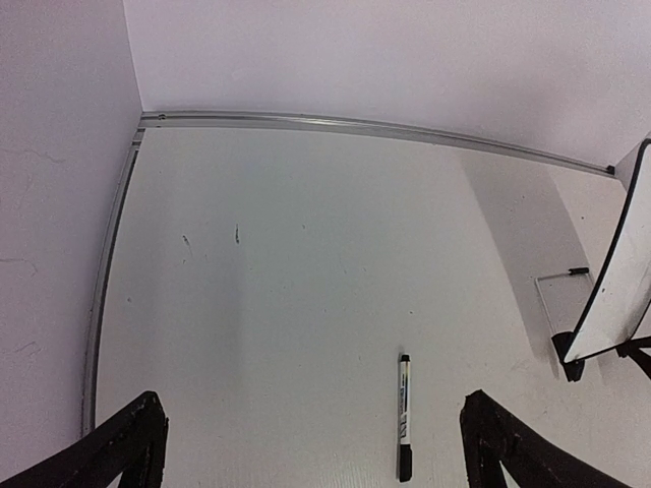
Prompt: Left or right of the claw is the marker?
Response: The answer is right.

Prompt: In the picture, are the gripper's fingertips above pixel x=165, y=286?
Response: No.

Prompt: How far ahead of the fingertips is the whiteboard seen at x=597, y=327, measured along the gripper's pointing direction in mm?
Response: 196 mm along the approach axis.

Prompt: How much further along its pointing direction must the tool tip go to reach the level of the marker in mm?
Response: Approx. 150 mm.

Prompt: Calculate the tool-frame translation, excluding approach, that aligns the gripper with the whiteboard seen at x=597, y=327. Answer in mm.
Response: It's 367 mm right and 165 mm down.

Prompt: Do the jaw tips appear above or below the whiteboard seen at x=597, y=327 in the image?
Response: In the image, the jaw tips are below the whiteboard seen at x=597, y=327.

